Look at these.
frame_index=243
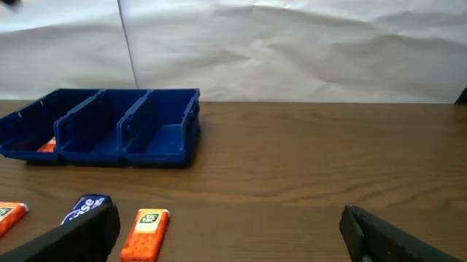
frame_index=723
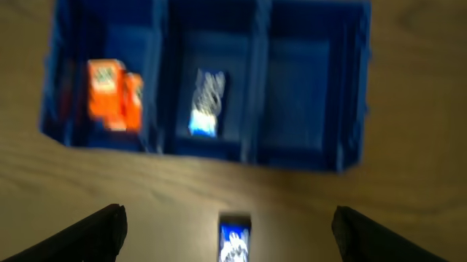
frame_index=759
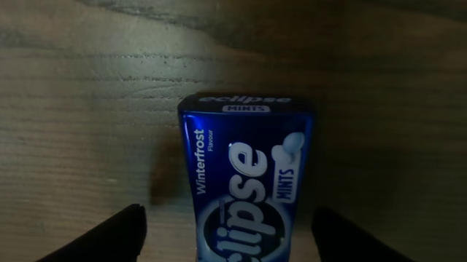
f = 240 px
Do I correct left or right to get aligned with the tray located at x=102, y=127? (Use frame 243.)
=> Left.
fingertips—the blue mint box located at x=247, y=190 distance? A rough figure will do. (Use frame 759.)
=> Approximately 3 centimeters.
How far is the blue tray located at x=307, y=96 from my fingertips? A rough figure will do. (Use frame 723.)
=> Approximately 23 centimeters.
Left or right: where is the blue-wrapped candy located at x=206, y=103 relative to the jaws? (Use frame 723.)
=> Left.
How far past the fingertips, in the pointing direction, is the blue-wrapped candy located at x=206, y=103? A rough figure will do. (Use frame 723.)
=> Approximately 19 centimeters.
